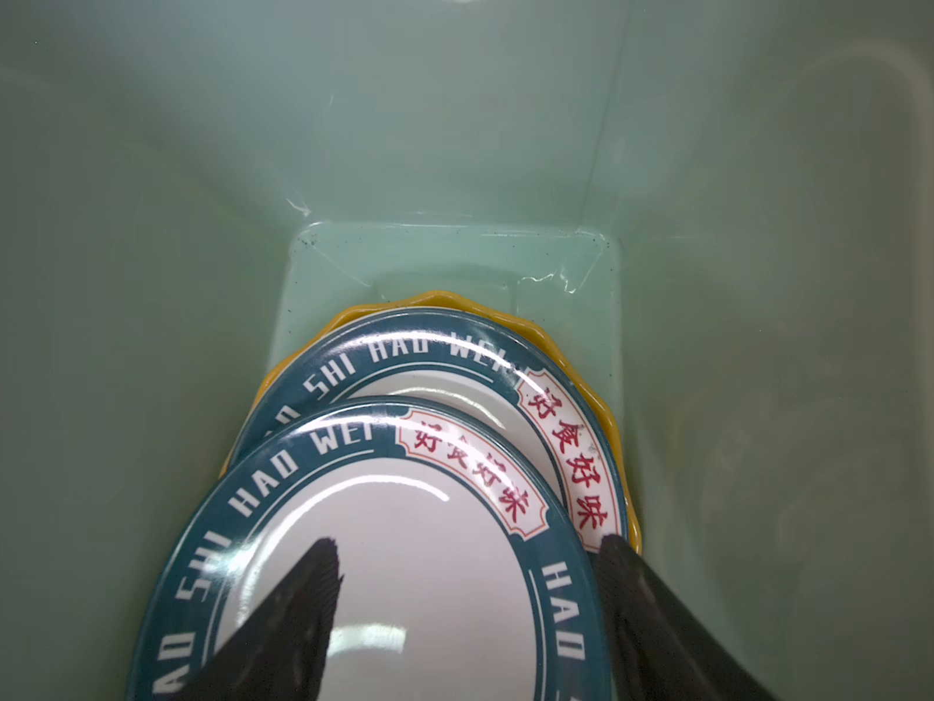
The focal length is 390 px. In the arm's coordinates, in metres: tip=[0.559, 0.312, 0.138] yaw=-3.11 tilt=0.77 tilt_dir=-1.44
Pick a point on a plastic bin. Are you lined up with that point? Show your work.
Plastic bin: at (82, 243)
Where the gripper would land if lowered straight down: (480, 516)
Gap right in the picture ≈ -0.133 m
Gap up in the picture ≈ 0.089 m
Picture right, in the arm's axes = (cos(yaw), sin(yaw)) = (cos(-3.11), sin(-3.11)) = (-1.000, -0.032)
Picture up, in the arm's axes = (-sin(yaw), cos(yaw)) = (0.032, -1.000)
Move = gap right · picture right + gap up · picture up = -0.133 · (-1.000, -0.032) + 0.089 · (0.032, -1.000) = (0.136, -0.085) m
Target = tip + move = (0.559, 0.312) + (0.136, -0.085) = (0.695, 0.227) m
Length of the move = √(0.136² + (-0.085)²) = 0.160 m
Lined up (within 0.02 m)? 0.160 ≥ 0.02, so no
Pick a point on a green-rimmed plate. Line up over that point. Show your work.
Green-rimmed plate: at (397, 504)
Where the gripper would land if lowered straight down: (480, 516)
Gap right in the picture ≈ -0.037 m
Gap up in the picture ≈ 0.004 m
Picture right, in the arm's axes = (cos(yaw), sin(yaw)) = (cos(-3.11), sin(-3.11)) = (-1.000, -0.032)
Picture up, in the arm's axes = (-sin(yaw), cos(yaw)) = (0.032, -1.000)
Move = gap right · picture right + gap up · picture up = -0.037 · (-1.000, -0.032) + 0.004 · (0.032, -1.000) = (0.037, -0.003) m
Target = tip + move = (0.559, 0.312) + (0.037, -0.003) = (0.596, 0.309) m
Length of the move = √(0.037² + (-0.003)²) = 0.037 m
Lined up before the move (within 0.02 m)? 0.037 ≥ 0.02, so no
